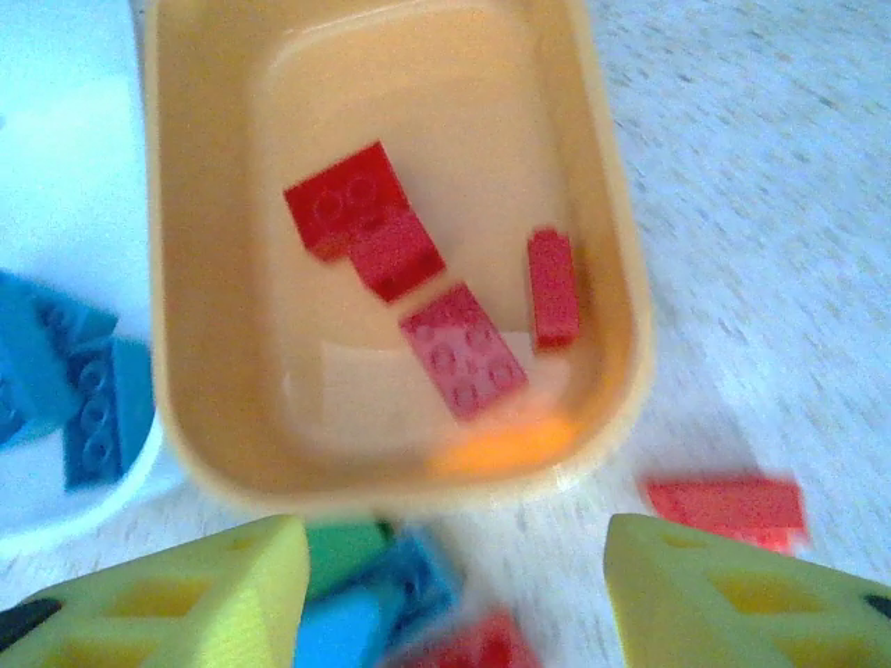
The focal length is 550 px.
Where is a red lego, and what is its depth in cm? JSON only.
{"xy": [465, 355], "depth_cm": 21.2}
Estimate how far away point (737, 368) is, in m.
0.214
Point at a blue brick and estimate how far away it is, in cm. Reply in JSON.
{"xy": [109, 372], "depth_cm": 24.3}
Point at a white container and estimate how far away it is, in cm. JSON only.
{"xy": [73, 135], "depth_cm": 30.0}
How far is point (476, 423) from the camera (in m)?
0.226
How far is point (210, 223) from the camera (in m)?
0.223
